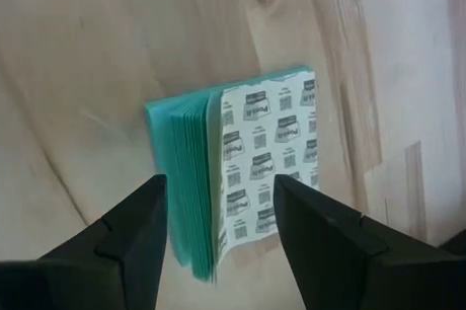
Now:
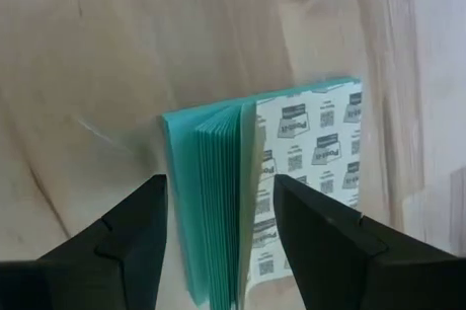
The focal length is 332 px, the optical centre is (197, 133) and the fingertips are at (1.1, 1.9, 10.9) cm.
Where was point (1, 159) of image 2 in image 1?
[21, 145]
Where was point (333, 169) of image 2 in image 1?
[294, 146]
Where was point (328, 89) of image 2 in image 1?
[285, 78]
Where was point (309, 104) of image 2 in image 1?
[269, 91]
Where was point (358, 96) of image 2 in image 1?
[311, 83]
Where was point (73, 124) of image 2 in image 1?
[76, 112]
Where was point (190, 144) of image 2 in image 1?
[167, 127]
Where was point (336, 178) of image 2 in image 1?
[297, 154]
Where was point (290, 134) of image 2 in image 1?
[254, 117]
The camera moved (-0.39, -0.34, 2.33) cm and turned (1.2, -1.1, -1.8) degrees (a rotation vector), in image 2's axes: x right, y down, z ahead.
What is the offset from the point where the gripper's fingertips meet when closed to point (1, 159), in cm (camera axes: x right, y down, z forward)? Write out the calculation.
In image 1: (21, 145)
Lens distortion: small
With the camera's turn undone = (21, 145) rotated by (-1.2, 1.1, 1.8) degrees = (29, 146)
Disparity in x = 29 - 1 = 28 px
Pixels from centre = 29 - 197 = -168 px
Depth = (focal length * move right - pixels from centre * move ahead) / disparity = (332 * (-0.39) - (-168) * 2.33) / 28 = (-129.48 - (-391.44)) / 28 = 261.96 / 28 = 9.4 cm
Right of the camera = (x - centre x) * depth / focal length = (1 - 197) * 9.4 / 332 = -5.5 cm
Down from the camera = (y - centre y) * depth / focal length = (159 - 133) * 9.4 / 332 = 0.7 cm
Offset = (right, down, depth) - fingertips = (-5.5, 0.7, 9.4) - (1.1, 1.9, 10.9) = (-6.6, -1.2, -1.5) cm
Is that point where the fingertips would close? no
